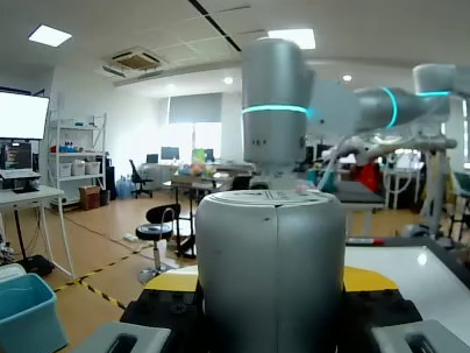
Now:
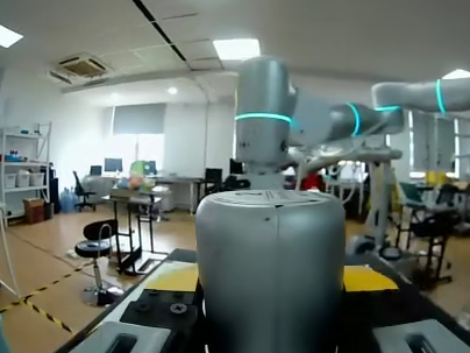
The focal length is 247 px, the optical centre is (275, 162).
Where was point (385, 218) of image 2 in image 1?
[440, 208]
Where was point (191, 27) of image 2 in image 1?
[244, 19]
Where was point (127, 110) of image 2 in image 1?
[183, 100]
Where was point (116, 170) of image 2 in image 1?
[173, 158]
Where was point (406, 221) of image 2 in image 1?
[459, 212]
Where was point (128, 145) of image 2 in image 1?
[185, 133]
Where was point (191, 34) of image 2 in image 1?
[245, 25]
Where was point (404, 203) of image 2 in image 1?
[458, 193]
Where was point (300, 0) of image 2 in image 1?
out of view
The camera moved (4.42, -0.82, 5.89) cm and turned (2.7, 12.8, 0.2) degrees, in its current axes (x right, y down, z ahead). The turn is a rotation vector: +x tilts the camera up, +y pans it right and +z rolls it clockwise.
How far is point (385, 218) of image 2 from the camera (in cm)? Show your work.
Match in image 1: (440, 208)
Lens distortion: too large to triangulate
Depth by eye: about 213.1 cm
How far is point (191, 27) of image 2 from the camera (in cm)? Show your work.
Match in image 1: (244, 19)
Lens distortion: too large to triangulate
Depth by eye: about 245.3 cm
